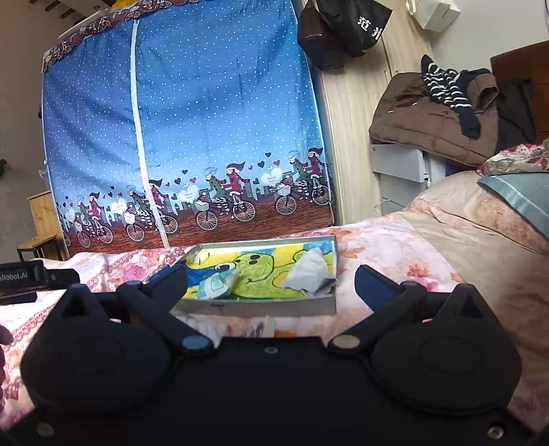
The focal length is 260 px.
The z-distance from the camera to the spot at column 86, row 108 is 94 cm.
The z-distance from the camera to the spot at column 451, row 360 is 5 cm.
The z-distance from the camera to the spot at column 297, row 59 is 109 cm.
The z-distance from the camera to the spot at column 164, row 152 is 106 cm.
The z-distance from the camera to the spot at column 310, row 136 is 117 cm.
